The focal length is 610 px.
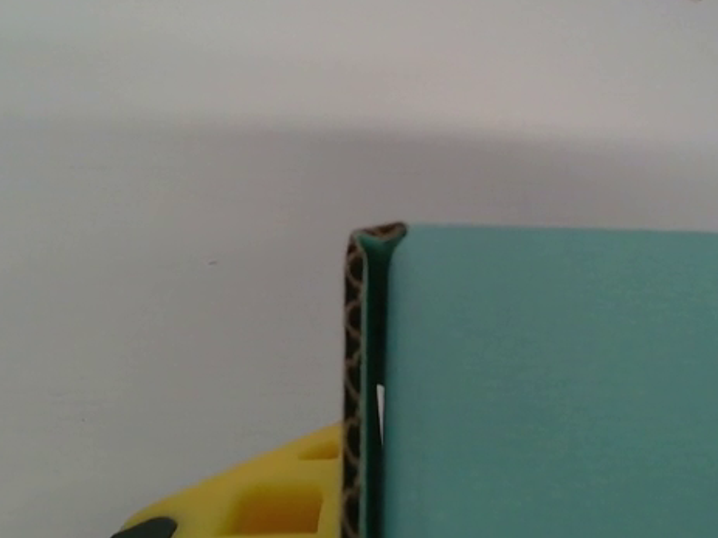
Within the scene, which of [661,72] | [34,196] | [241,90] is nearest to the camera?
[34,196]

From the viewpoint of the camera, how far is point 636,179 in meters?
0.347

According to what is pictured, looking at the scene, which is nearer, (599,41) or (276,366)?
(276,366)

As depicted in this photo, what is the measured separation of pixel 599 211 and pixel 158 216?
22.8 cm

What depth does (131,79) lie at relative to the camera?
0.975 ft

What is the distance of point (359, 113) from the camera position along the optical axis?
32.0 centimetres

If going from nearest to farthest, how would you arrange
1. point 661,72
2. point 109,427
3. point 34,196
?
point 109,427
point 34,196
point 661,72

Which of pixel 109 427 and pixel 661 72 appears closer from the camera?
pixel 109 427

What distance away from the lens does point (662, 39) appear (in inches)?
16.65

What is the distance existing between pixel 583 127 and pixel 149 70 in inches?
9.75

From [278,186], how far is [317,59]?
0.091m

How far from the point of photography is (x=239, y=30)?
1.080ft

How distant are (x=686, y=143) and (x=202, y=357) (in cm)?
32.2

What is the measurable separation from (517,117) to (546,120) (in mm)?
19

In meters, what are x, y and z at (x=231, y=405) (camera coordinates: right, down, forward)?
(-0.048, 0.051, 0.237)

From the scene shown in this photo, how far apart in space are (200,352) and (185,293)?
0.026 metres

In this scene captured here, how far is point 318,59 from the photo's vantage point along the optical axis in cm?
33.3

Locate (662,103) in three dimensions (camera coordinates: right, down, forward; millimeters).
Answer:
(203, -110, 387)

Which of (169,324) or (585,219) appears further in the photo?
(585,219)

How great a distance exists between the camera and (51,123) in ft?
0.906

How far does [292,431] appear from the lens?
237mm

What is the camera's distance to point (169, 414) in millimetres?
231

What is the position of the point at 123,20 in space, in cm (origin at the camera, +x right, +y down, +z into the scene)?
(-12.3, -12.9, 31.4)
